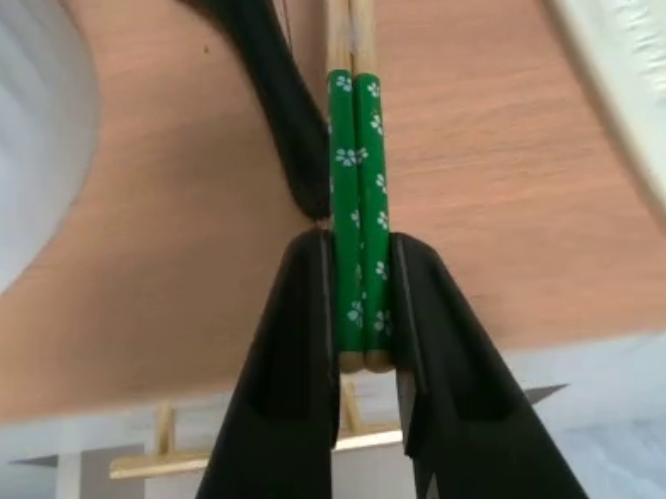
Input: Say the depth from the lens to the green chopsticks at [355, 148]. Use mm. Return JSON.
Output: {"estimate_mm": 145}
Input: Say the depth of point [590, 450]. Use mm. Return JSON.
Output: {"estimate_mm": 824}
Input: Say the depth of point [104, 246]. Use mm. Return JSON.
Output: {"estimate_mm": 181}
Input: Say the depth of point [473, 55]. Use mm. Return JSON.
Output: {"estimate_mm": 210}
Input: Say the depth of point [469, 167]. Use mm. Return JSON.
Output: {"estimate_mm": 189}
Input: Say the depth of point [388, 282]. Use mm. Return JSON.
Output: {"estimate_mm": 129}
